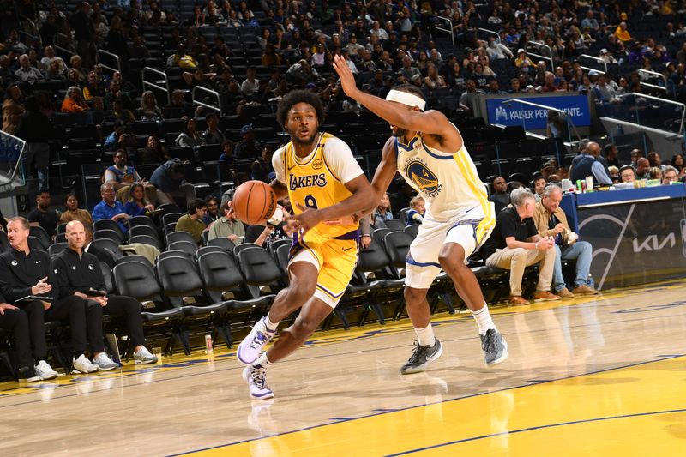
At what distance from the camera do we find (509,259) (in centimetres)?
1155

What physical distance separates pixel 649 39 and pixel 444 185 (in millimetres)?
21316

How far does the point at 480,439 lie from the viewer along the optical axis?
3.86 meters

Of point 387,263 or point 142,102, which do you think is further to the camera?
point 142,102

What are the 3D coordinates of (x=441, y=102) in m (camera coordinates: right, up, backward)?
(2.06, 2.64, -19.31)

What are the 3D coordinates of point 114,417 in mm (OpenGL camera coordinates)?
(-1393, -1155, -5621)

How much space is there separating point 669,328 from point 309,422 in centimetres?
368

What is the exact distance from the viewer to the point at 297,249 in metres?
5.77

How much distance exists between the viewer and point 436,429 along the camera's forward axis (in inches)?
166

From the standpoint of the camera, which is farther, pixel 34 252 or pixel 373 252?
pixel 373 252

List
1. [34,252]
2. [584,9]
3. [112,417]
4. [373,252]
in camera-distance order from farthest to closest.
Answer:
[584,9], [373,252], [34,252], [112,417]

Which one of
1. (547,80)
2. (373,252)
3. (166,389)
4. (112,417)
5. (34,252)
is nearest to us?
(112,417)

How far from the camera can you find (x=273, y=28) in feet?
71.7

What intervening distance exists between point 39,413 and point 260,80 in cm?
1337

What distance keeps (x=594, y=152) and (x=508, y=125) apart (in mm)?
4902

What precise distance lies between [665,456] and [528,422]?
90 centimetres

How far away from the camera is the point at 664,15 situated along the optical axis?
2805 centimetres

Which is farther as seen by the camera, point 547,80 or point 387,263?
point 547,80

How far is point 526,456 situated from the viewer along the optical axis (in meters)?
3.47

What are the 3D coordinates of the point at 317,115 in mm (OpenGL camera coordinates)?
(-159, 712, -5797)

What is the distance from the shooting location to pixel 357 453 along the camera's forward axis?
12.6ft

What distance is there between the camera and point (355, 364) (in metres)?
7.18

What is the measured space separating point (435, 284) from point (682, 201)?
3.93 metres
